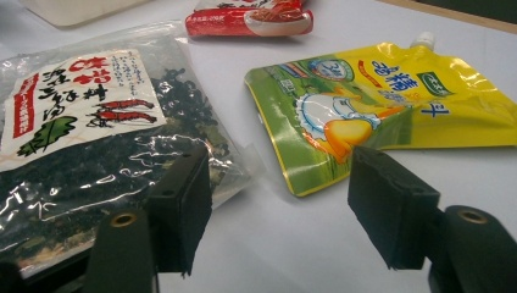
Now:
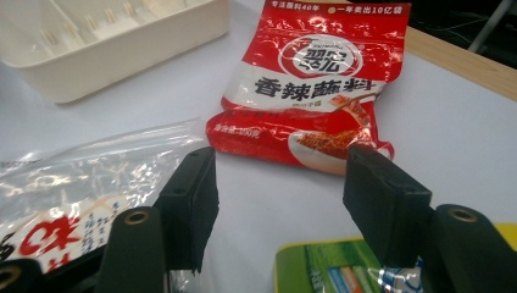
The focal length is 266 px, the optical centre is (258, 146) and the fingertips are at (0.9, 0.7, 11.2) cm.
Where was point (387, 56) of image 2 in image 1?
out of view
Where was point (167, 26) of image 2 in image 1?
out of view
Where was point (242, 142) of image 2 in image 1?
[211, 25]
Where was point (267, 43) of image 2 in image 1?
out of view
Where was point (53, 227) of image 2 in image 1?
[88, 61]
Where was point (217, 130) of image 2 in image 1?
[193, 19]
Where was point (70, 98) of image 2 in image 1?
[72, 21]
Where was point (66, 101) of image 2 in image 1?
[69, 24]
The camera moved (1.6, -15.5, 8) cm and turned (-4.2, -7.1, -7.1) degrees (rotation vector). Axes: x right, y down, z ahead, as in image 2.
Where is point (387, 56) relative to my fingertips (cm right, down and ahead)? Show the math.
Same point in image 1: out of view, so can't triangulate
Depth ≈ 25.2 cm
Right of the camera = (x - centre x) · depth / focal length = (387 - 258) · 25.2 / 266 = 12.2 cm
Down from the camera = (y - centre y) · depth / focal length = (56 - 146) · 25.2 / 266 = -8.5 cm
From the fingertips = (right, down, depth) - fingertips = (12.2, -8.5, 25.2) - (0.9, 0.7, 11.2) = (11.3, -9.2, 14.0) cm
Would the fingertips close on that exact spot? no
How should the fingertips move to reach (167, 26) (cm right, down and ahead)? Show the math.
Same point in image 1: out of view, so can't triangulate
Depth ≈ 26.2 cm
Right of the camera = (x - centre x) · depth / focal length = (167 - 258) · 26.2 / 266 = -9.0 cm
Down from the camera = (y - centre y) · depth / focal length = (26 - 146) · 26.2 / 266 = -11.8 cm
From the fingertips = (right, down, depth) - fingertips = (-9.0, -11.8, 26.2) - (0.9, 0.7, 11.2) = (-9.9, -12.5, 15.0) cm
Would the fingertips close on that exact spot? no
